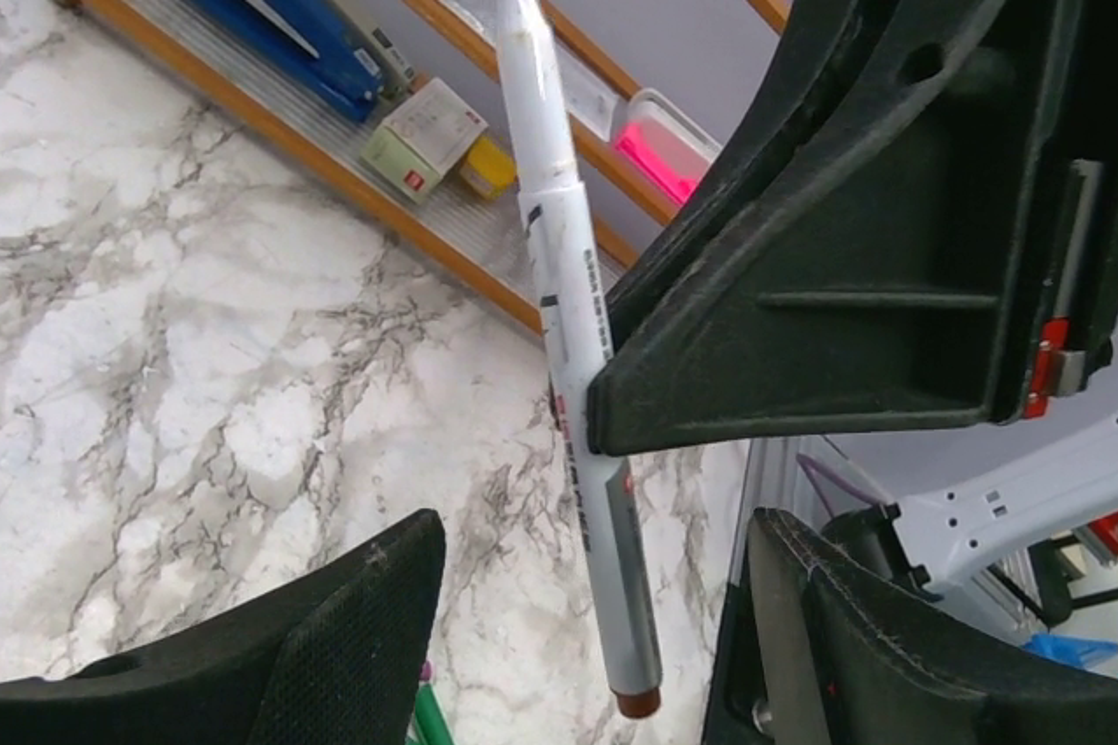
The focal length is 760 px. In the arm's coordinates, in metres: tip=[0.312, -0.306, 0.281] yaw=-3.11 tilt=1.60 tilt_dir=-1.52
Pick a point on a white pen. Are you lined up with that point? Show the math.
White pen: pixel (551, 188)
Spot straight below the gripper: (596, 524)
Offset right in the picture ≈ -0.046 m
Offset up in the picture ≈ 0.011 m
Picture right, in the arm's axes = (cos(yaw), sin(yaw)) = (cos(-3.11), sin(-3.11)) = (-1.000, -0.032)
Picture up, in the arm's axes = (-sin(yaw), cos(yaw)) = (0.032, -1.000)
Move = offset right * picture right + offset up * picture up = -0.046 * (-1.000, -0.032) + 0.011 * (0.032, -1.000) = (0.046, -0.010) m
Target = tip + move = (0.312, -0.306) + (0.046, -0.010) = (0.358, -0.316) m
Length of the move = sqrt(0.046^2 + (-0.010)^2) = 0.047 m
Lined up (within 0.02 m)? 0.047 >= 0.02, so no
